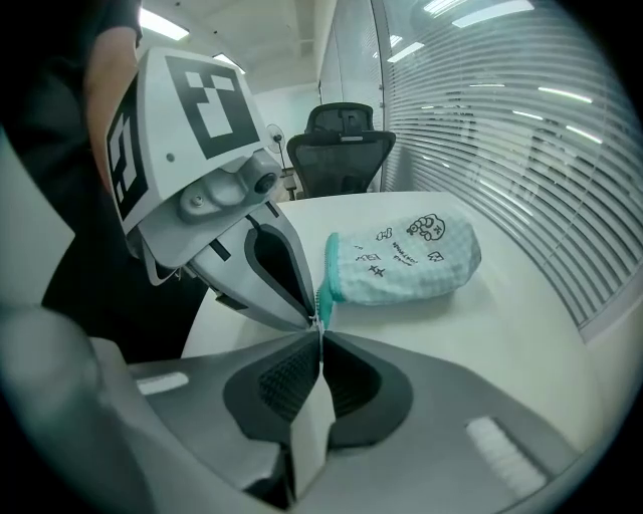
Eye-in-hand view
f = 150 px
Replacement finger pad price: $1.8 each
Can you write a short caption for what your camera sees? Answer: Two grippers meet at the end of a soft patterned case on a table in an office.
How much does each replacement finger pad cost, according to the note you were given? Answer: $1.8
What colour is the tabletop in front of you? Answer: The tabletop is white.
How far is pixel <396, 299> from me, looking through this camera, in m? Answer: approx. 0.14 m
Determine whether pixel <365, 132> is positioned at a distance of less than 0.8 m from the camera. Answer: yes
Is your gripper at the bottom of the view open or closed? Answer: Closed, or nearly so
